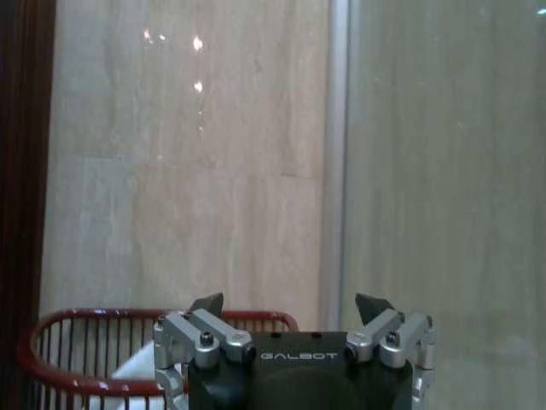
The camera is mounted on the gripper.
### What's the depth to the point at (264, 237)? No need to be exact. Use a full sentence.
The point at (264, 237) lies at roughly 52 centimeters from the camera.

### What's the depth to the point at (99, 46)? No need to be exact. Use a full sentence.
The point at (99, 46) lies at roughly 49 centimeters from the camera.

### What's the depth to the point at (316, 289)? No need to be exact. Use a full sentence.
The point at (316, 289) lies at roughly 53 centimeters from the camera.

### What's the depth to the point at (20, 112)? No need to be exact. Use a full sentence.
The point at (20, 112) lies at roughly 45 centimeters from the camera.

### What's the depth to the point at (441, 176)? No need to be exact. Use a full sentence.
The point at (441, 176) lies at roughly 61 centimeters from the camera.

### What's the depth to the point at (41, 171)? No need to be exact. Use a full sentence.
The point at (41, 171) lies at roughly 45 centimeters from the camera.

